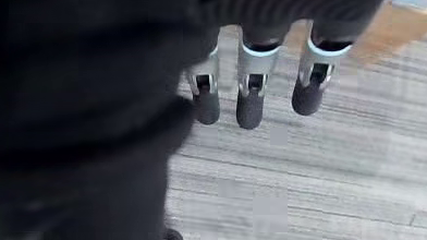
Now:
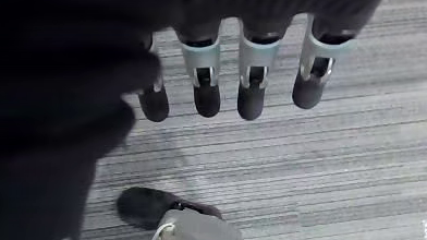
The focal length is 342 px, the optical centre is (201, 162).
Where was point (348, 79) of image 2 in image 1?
[293, 153]
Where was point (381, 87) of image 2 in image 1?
[325, 172]
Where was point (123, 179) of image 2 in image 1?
hidden
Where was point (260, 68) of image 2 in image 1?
on the gripper
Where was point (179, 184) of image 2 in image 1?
hidden
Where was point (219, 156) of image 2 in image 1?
hidden
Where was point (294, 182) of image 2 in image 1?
out of view
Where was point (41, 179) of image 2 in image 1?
on the gripper
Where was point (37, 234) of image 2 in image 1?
on the gripper
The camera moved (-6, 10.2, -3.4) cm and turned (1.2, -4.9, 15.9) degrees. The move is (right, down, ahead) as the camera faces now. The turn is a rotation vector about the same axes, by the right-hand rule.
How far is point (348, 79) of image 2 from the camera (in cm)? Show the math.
Same point in image 1: (293, 153)
Lens distortion: small
Corrected for the turn = (293, 153) rotated by (-1.2, 4.9, -15.9) degrees = (319, 130)
Parallax in y = 130 - 79 = 51 px
Pixels from centre = 130 - 162 = -32 px
Depth = (focal length * move down - pixels from centre * move ahead) / parallax = (342 * 10.2 - (-32) * (-3.4)) / 51 = (3488.4 - 108.8) / 51 = 3379.6 / 51 = 66.3 cm
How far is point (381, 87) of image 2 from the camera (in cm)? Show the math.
Same point in image 1: (325, 172)
Lens distortion: small
Corrected for the turn = (325, 172) rotated by (-1.2, 4.9, -15.9) degrees = (358, 140)
Parallax in y = 140 - 87 = 53 px
Pixels from centre = 140 - 162 = -22 px
Depth = (focal length * move down - pixels from centre * move ahead) / parallax = (342 * 10.2 - (-22) * (-3.4)) / 53 = (3488.4 - 74.8) / 53 = 3413.6 / 53 = 64.4 cm
